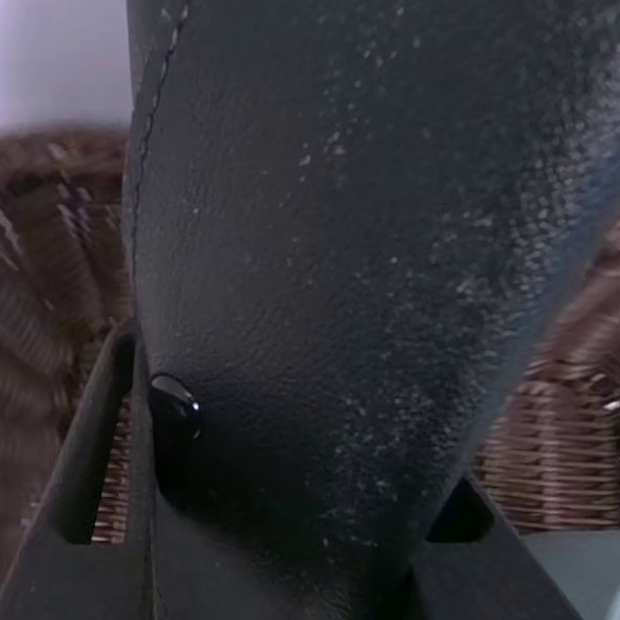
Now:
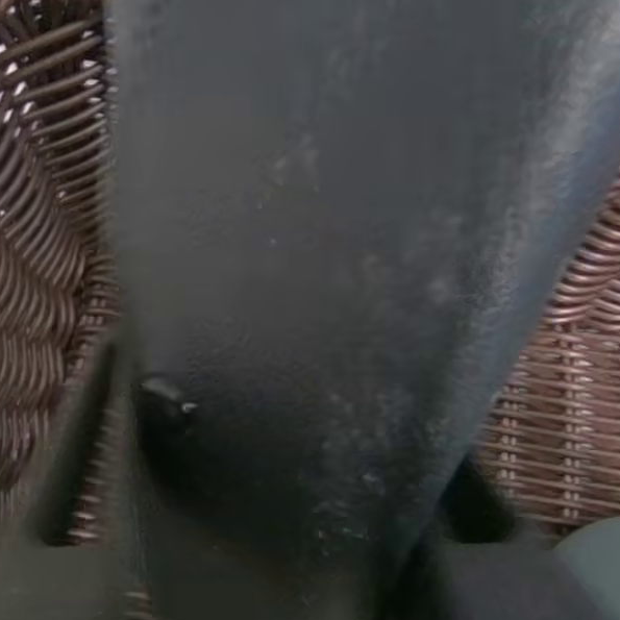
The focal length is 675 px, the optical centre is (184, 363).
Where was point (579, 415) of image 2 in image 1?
[496, 450]
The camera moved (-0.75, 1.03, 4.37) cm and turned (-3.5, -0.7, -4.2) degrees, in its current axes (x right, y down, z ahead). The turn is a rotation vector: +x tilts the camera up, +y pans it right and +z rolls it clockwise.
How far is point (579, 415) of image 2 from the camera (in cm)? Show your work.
Same point in image 1: (496, 450)
Lens distortion: small
Corrected for the turn = (496, 450) rotated by (3.5, 0.7, 4.2) degrees = (498, 432)
Disparity in x = 498 - 579 = -81 px
Pixels from centre = 498 - 184 = 314 px
Depth = (focal length · move right - pixels from centre · move ahead) / disparity = (675 · (-0.75) - 314 · 4.37) / (-81) = (-506.25 - 1372.18) / (-81) = -1878.43 / (-81) = 23.2 cm
